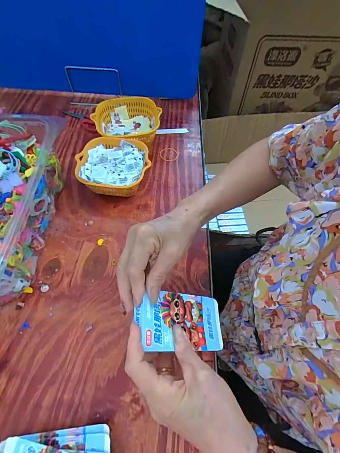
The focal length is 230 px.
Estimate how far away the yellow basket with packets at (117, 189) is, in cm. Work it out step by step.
Opposite edges: (75, 166), (151, 165)
Physical span ≈ 16.4 cm
Apparent span = √((151 - 75)² + (166 - 165)²) = 76 px
Distance from the camera = focal length · physical span / apparent span = 230 · 16.4 / 76 = 49.6 cm
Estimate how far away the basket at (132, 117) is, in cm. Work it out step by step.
Opposite edges: (91, 114), (159, 128)
Physical span ≈ 17.3 cm
Apparent span = √((159 - 91)² + (128 - 114)²) = 69 px
Distance from the camera = focal length · physical span / apparent span = 230 · 17.3 / 69 = 57.7 cm
